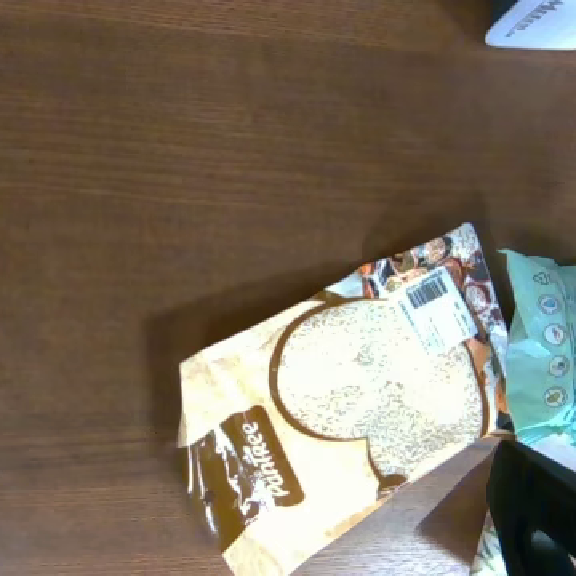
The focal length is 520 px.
Q: Determine the axial distance between the fingertips and the barcode label seen at (431, 288). Use centimetres. Round it. Say it as you would aloud.
A: Twenty-three centimetres.
Q: If you want to line up with the barcode label seen at (431, 288), is it a left or a right move?
A: Right.
